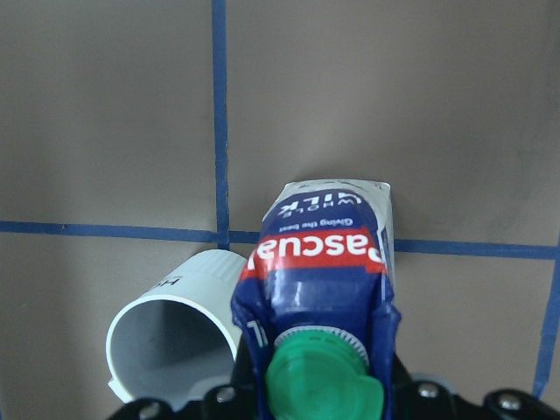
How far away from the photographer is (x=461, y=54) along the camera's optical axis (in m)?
0.264

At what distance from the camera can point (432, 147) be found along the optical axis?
0.917ft

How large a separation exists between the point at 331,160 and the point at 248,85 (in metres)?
0.080

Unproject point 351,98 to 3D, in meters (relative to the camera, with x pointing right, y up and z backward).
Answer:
(0.048, 0.077, -0.282)

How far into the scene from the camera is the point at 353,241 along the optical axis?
0.153 metres

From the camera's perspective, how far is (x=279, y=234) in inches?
6.50

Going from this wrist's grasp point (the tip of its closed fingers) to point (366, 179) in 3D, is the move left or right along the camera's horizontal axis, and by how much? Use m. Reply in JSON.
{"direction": "right", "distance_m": 0.049}

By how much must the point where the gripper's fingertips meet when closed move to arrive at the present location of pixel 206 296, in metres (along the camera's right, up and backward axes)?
(-0.056, 0.007, -0.080)

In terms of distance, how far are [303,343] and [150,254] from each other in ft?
0.765

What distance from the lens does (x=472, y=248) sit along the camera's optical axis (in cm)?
29.0

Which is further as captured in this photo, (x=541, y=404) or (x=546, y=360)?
(x=546, y=360)

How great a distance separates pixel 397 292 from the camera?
306 millimetres

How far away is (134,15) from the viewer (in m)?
0.294

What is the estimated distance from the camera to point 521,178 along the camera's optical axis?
0.275 meters

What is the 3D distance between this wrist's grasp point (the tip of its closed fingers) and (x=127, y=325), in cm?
13.9

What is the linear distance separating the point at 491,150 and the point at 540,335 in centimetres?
14.2

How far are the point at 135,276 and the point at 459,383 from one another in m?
0.273

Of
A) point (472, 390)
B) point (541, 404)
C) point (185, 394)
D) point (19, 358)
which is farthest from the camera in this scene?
point (19, 358)

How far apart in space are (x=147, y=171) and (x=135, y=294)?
4.22 inches

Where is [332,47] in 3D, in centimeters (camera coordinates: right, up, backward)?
(3.5, 11.0, -27.7)

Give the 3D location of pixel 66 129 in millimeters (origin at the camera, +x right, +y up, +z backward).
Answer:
(-170, 63, -322)

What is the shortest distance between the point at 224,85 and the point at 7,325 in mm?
301

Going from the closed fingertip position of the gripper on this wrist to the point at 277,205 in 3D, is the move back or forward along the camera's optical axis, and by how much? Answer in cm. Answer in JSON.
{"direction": "forward", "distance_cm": 3.7}

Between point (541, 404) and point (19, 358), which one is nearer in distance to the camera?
point (541, 404)

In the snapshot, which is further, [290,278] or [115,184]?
[115,184]

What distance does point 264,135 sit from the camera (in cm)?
29.7

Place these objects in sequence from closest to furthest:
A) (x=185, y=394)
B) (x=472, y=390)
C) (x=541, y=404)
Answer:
1. (x=541, y=404)
2. (x=185, y=394)
3. (x=472, y=390)
